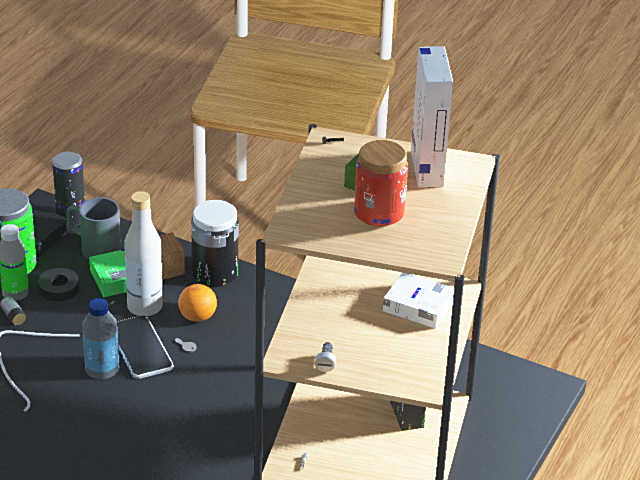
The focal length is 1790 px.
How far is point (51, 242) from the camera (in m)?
3.185
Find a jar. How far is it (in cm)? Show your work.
Location: (381, 183)
Edge pixels: (378, 226), (383, 140)
Span in the image = √((383 − 378)² + (226 − 140)²) = 86 px
True span ≈ 11.8 cm
Depth = focal length × true span ÷ span in the image = 1790 × 11.8 ÷ 86 = 245.6 cm
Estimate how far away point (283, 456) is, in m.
2.777
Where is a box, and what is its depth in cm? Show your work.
Location: (109, 272)
Edge pixels: (94, 277), (125, 270)
Span in the image = √((125 − 94)² + (277 − 270)²) = 32 px
True span ≈ 5.5 cm
Depth = focal length × true span ÷ span in the image = 1790 × 5.5 ÷ 32 = 307.7 cm
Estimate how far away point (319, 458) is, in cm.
277.6
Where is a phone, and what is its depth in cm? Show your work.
Location: (142, 347)
Edge pixels: (123, 356), (158, 338)
Span in the image = √((158 − 123)² + (356 − 338)²) = 39 px
True span ≈ 6.8 cm
Depth = focal length × true span ÷ span in the image = 1790 × 6.8 ÷ 39 = 312.1 cm
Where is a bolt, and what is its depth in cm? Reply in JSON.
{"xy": [325, 358], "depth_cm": 256.5}
